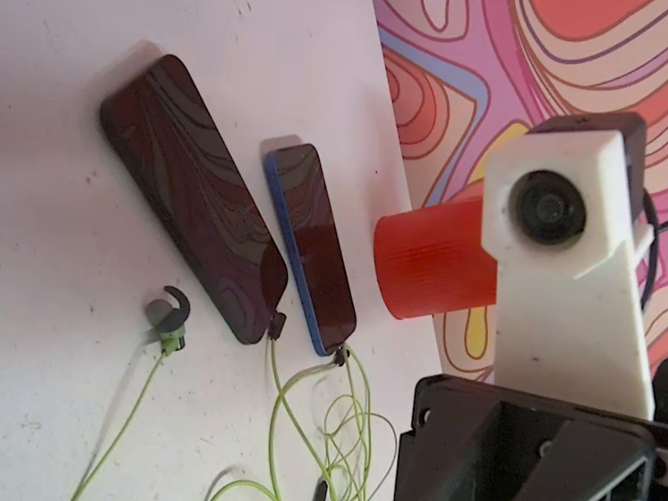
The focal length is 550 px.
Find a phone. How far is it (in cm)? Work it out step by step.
Location: (155, 118)
Edges: (132, 82), (277, 304)
Size in pixels = sqrt((277 - 132)^2 + (304 - 82)^2) = 265 px
Physical size ≈ 14.3 cm
Depth = focal length * physical size / size in pixels = 550 * 14.3 / 265 = 29.7 cm
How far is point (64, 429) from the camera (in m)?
0.219
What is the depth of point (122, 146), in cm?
25.9
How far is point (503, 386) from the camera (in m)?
0.186
